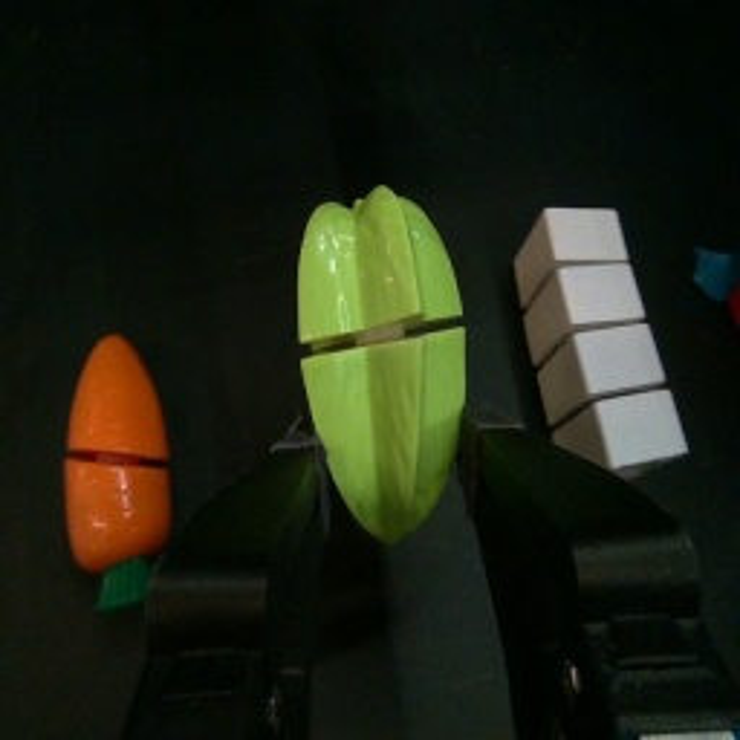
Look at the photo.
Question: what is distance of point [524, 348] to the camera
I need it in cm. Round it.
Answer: About 21 centimetres

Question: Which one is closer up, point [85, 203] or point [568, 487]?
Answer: Point [568, 487]

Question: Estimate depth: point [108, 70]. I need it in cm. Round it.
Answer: About 22 centimetres

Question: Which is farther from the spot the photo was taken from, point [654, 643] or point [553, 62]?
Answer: Point [553, 62]

